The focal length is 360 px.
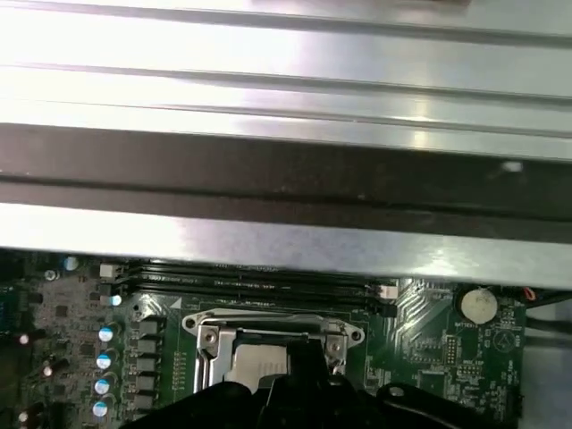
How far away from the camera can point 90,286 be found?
0.661 ft

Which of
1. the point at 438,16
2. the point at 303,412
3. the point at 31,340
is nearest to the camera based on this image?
the point at 303,412

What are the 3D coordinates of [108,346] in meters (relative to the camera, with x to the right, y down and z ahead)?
(-0.100, 0.073, 0.200)

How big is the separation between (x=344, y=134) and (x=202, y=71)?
99mm

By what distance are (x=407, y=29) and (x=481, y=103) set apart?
0.066 meters

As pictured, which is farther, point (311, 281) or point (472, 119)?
point (472, 119)

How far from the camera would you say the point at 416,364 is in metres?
0.200

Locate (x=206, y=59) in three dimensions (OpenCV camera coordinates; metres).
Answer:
(-0.050, -0.102, 0.226)

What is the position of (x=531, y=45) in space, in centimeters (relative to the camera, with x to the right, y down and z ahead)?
(15.7, -11.0, 22.3)

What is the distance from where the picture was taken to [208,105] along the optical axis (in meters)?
0.228

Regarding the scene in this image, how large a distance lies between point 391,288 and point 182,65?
0.185 metres

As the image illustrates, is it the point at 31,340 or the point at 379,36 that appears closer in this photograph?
the point at 31,340

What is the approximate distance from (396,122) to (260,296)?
0.138m

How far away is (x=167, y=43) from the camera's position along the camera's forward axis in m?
0.226

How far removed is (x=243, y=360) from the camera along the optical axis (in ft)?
0.631

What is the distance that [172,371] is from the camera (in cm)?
20.0

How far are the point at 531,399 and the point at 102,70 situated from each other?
33.8 centimetres

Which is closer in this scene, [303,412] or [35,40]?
[303,412]

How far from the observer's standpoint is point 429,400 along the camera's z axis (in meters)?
0.103

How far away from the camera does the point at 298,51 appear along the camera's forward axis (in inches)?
8.86

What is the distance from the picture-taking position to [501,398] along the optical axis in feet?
0.655

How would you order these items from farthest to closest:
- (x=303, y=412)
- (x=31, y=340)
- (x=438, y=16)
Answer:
(x=438, y=16), (x=31, y=340), (x=303, y=412)

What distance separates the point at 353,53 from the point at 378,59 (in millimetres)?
16
